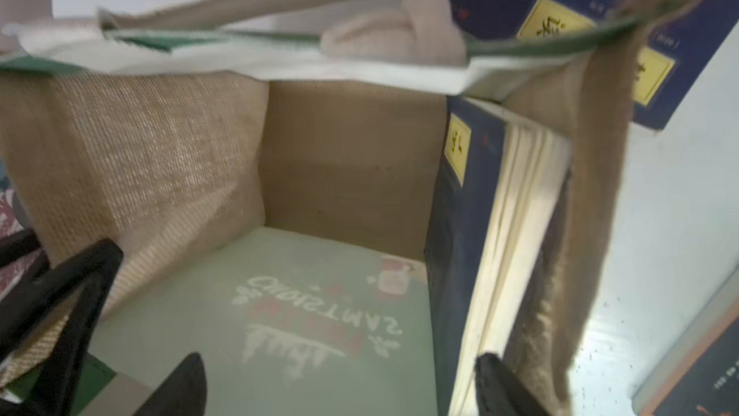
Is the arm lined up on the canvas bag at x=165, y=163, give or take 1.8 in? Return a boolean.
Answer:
False
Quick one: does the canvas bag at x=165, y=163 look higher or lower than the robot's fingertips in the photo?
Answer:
Higher
